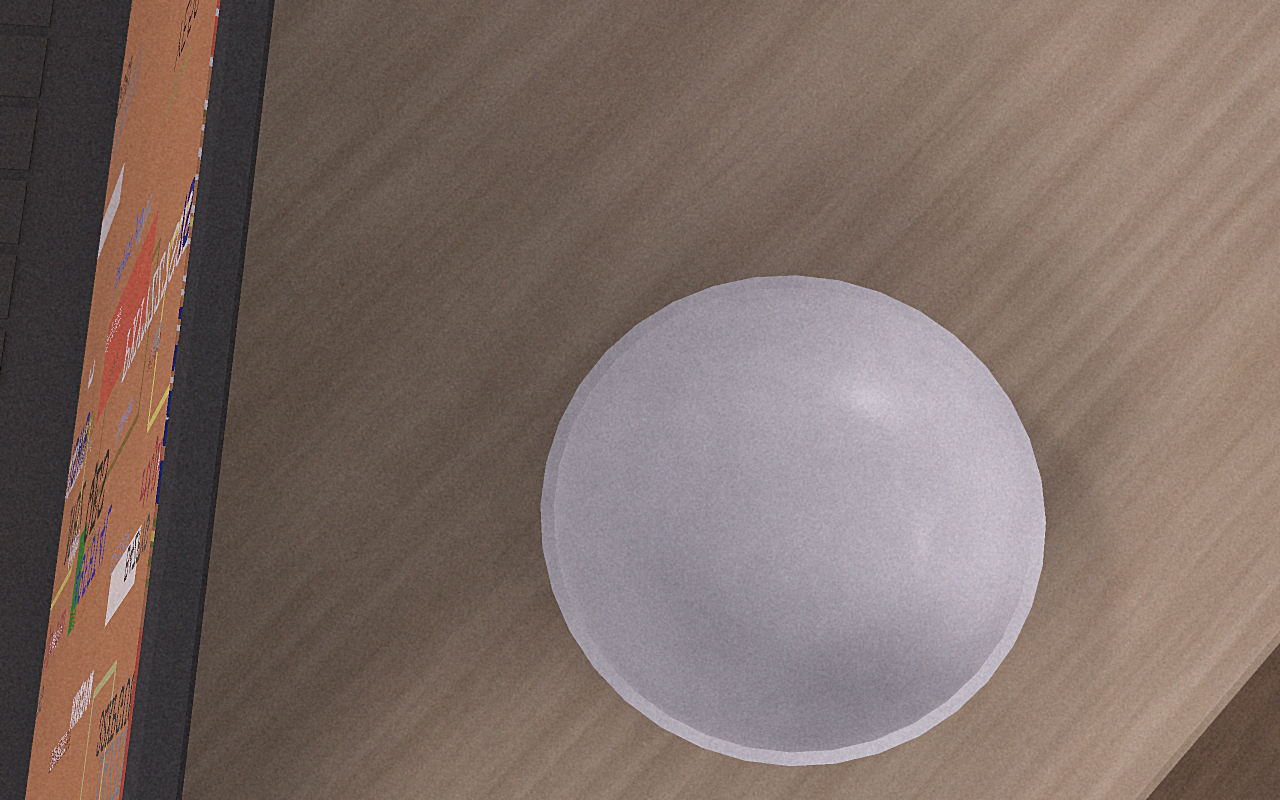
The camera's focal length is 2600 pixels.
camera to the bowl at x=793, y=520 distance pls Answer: The estimated depth of the bowl at x=793, y=520 from the camera is 61.9 centimeters.
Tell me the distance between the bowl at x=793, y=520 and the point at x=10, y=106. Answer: The Euclidean distance from the bowl at x=793, y=520 to the point at x=10, y=106 measures 21.6 centimeters.
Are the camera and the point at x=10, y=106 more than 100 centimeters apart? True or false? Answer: false
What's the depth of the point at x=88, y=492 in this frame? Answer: The scene depth at the point at x=88, y=492 is 53.9 centimeters.
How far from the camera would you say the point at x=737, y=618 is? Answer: The distance from the camera to the point at x=737, y=618 is 61.2 centimeters.
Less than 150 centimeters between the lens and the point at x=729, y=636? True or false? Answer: true
